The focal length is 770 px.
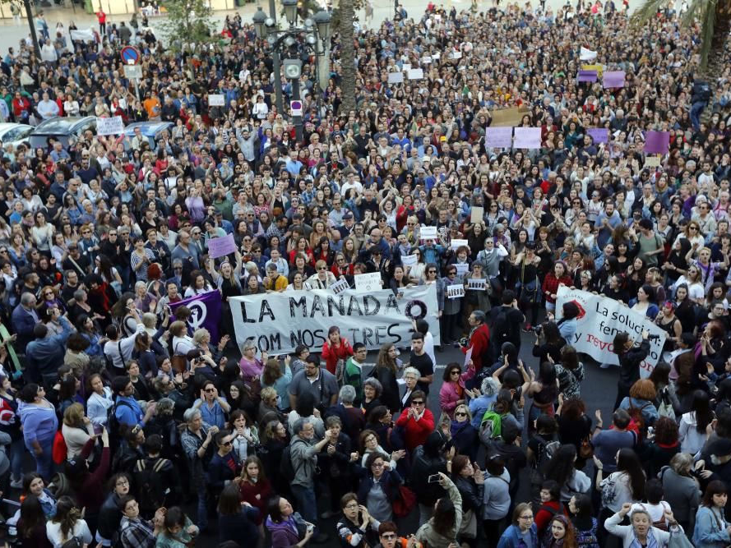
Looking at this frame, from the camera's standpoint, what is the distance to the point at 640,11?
1890cm

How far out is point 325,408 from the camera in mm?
7718

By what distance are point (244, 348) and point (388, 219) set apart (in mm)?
5091

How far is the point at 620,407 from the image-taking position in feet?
24.9

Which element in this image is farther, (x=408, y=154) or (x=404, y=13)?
(x=404, y=13)

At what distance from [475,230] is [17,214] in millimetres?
7451

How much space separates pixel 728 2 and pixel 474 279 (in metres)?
12.7

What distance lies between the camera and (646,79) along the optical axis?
22.8 metres

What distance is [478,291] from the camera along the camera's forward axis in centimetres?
1069

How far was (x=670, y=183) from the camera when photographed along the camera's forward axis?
13.5m

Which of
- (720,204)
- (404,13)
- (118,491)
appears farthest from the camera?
(404,13)

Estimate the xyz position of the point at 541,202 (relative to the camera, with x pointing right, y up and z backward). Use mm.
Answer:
(2913, 1184, -12728)

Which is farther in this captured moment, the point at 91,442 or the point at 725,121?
the point at 725,121

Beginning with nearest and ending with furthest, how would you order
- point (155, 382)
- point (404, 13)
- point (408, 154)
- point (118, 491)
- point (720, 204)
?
1. point (118, 491)
2. point (155, 382)
3. point (720, 204)
4. point (408, 154)
5. point (404, 13)

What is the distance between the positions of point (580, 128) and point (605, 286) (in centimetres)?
811

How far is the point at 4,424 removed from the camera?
7.95m

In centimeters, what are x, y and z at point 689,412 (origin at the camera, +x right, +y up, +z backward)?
(316, -135, -748)

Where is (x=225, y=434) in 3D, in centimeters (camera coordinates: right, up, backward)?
(-123, -142, -685)

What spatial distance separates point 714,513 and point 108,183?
11766 mm

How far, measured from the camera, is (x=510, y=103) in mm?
21230

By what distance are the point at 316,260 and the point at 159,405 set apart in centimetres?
469

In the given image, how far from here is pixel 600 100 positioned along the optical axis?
20104mm

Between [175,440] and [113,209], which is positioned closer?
[175,440]
